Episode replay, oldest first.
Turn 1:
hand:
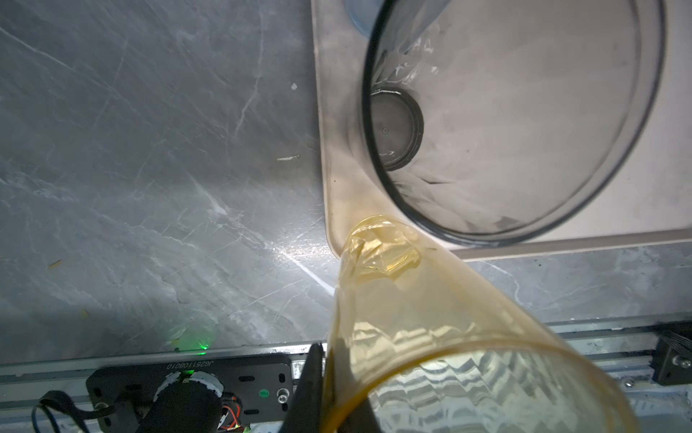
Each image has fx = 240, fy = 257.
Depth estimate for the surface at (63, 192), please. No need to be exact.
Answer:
203 mm.
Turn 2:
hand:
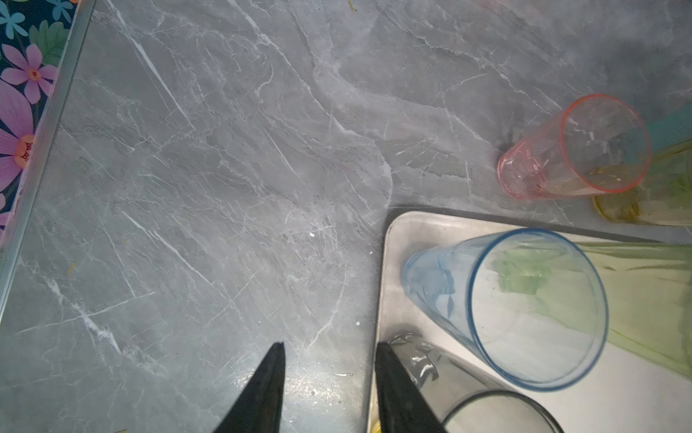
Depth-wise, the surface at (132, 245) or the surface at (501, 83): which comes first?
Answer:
The surface at (132, 245).
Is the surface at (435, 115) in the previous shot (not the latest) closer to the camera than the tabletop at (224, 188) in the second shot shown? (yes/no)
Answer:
Yes.
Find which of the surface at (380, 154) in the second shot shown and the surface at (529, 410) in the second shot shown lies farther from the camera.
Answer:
The surface at (380, 154) in the second shot shown.
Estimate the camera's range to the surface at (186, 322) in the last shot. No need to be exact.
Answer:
257 mm.
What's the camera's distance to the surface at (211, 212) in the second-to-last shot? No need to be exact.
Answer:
213 mm.
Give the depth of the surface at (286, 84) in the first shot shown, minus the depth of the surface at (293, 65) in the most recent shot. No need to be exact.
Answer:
-108 mm.
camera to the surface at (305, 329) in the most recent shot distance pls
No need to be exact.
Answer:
264 mm.
